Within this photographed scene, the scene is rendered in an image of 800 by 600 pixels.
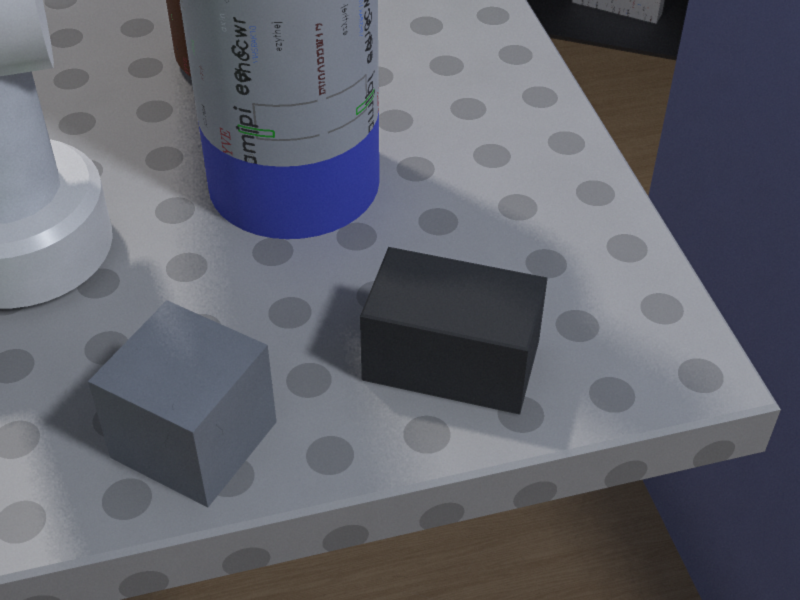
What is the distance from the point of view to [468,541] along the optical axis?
4.819 ft

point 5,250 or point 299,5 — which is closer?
point 299,5

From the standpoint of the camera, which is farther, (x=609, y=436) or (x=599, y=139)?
(x=599, y=139)

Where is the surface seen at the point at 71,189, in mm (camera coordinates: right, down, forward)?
(-130, -44, 470)

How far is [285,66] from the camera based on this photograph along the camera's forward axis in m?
0.438

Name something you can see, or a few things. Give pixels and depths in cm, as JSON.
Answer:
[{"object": "box", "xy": [452, 329], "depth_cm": 41.7}]

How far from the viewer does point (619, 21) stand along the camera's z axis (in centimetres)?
224.4

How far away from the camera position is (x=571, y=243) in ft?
1.643

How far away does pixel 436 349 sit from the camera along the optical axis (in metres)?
0.423

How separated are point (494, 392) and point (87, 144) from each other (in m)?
0.236

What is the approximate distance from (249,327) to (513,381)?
0.110m

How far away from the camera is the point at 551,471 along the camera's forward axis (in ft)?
1.414

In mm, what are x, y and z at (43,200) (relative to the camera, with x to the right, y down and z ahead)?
(-139, -39, 461)

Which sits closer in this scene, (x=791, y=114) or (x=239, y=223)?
(x=239, y=223)

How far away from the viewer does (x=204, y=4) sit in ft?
1.407

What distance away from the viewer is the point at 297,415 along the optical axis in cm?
43.7

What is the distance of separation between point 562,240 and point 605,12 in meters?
1.867

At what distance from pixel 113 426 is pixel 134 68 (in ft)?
0.793
